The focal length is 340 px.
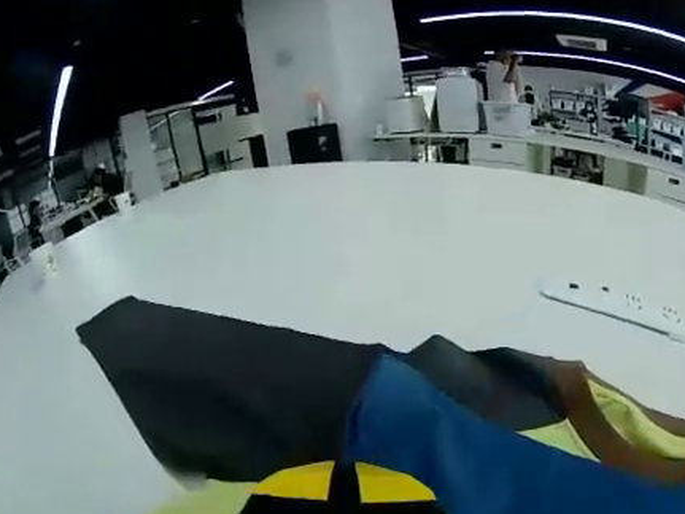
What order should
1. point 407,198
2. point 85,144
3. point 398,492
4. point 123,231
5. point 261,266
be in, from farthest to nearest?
point 85,144 → point 123,231 → point 407,198 → point 261,266 → point 398,492

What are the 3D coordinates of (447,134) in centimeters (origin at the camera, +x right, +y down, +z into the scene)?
(68.3, -82.6, 204.3)

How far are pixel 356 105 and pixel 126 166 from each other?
4.294m

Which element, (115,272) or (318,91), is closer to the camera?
(115,272)

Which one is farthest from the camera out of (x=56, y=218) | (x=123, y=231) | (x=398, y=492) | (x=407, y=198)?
(x=56, y=218)

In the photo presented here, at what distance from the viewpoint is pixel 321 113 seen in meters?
2.424

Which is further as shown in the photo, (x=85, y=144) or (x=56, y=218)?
(x=85, y=144)

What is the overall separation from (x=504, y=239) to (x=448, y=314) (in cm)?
17.7

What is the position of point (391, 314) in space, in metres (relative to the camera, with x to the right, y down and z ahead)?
(0.038, 0.044, 0.252)

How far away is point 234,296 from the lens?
1.030ft

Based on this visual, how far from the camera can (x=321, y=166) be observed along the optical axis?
1069mm

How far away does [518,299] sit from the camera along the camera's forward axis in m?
0.247

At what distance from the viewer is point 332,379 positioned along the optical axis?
0.192m

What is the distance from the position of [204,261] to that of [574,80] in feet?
22.142

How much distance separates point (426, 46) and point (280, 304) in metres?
5.982

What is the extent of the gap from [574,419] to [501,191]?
20.24 inches

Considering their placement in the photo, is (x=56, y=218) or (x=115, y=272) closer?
(x=115, y=272)

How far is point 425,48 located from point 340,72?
3.589m

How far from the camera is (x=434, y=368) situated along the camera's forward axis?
181mm

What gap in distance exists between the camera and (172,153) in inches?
204.43

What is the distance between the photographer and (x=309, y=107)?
247.8cm

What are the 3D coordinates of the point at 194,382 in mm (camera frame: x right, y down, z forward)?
(-101, 83, 200)

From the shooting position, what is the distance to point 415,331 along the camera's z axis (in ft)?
0.752
